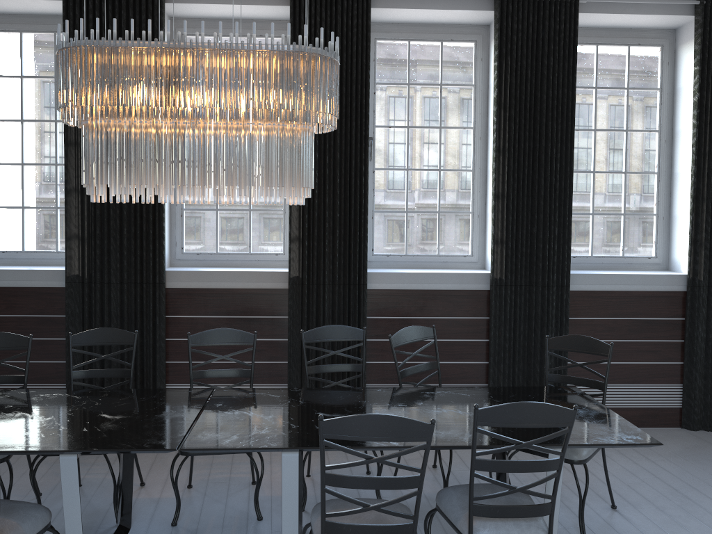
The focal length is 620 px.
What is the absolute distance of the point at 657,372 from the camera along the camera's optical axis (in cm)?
482

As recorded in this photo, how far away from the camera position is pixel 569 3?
4.58m

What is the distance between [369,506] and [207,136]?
182 centimetres

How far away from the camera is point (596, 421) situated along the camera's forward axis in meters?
2.86

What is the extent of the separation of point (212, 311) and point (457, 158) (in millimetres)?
2303

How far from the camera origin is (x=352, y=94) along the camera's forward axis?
457 cm

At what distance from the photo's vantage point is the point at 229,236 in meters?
5.00

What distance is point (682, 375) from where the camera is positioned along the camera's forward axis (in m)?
4.83

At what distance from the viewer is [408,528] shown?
2226 mm

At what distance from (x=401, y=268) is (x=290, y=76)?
265cm

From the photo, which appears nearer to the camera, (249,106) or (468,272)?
(249,106)

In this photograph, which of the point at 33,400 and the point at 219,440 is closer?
the point at 219,440

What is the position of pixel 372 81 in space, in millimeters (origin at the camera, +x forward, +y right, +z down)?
(4972, 132, -1302)

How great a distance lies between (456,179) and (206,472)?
2897mm

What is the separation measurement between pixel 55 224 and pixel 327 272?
226 centimetres

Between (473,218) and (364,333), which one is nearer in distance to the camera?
(364,333)

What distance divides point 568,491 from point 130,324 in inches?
127

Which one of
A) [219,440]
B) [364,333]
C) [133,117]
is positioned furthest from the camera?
[364,333]

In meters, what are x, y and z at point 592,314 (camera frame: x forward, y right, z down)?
(4.78, 1.83, 0.56)

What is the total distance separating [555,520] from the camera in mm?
2653

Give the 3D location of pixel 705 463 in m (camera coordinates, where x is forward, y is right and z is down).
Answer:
(4.15, 2.35, 1.49)

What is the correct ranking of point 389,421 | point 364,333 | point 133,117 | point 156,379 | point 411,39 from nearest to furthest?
point 389,421
point 133,117
point 364,333
point 156,379
point 411,39

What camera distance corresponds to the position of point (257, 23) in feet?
16.2
